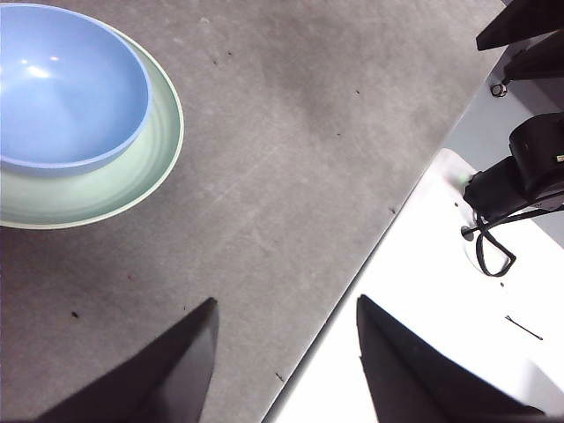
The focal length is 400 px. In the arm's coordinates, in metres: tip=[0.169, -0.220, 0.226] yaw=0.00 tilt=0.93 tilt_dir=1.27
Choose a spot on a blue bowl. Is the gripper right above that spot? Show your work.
Blue bowl: at (75, 85)
Where the gripper would land: (187, 385)
Gap right in the image ≈ -0.120 m
Gap up in the image ≈ 0.215 m
Image right, in the arm's axes = (cos(yaw), sin(yaw)) = (cos(0.00), sin(0.00)) = (1.000, 0.000)
Image up, in the arm's axes = (-sin(yaw), cos(yaw)) = (0.000, 1.000)
Move = gap right × image right + gap up × image up = -0.120 × (1.000, 0.000) + 0.215 × (0.000, 1.000) = (-0.120, 0.215) m
Target = tip + move = (0.169, -0.220) + (-0.120, 0.215) = (0.049, -0.005) m
Length of the move = √((-0.120)² + 0.215²) = 0.246 m
Lined up (within 0.02 m)? 0.246 ≥ 0.02, so no
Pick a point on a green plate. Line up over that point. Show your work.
Green plate: at (33, 203)
Where the gripper would land: (187, 385)
Gap right in the image ≈ -0.121 m
Gap up in the image ≈ 0.108 m
Image right, in the arm's axes = (cos(yaw), sin(yaw)) = (cos(0.00), sin(0.00)) = (1.000, 0.000)
Image up, in the arm's axes = (-sin(yaw), cos(yaw)) = (0.000, 1.000)
Move = gap right × image right + gap up × image up = -0.121 × (1.000, 0.000) + 0.108 × (0.000, 1.000) = (-0.121, 0.108) m
Target = tip + move = (0.169, -0.220) + (-0.121, 0.108) = (0.048, -0.112) m
Length of the move = √((-0.121)² + 0.108²) = 0.162 m
Lined up already (within 0.02 m)? 0.162 ≥ 0.02, so no
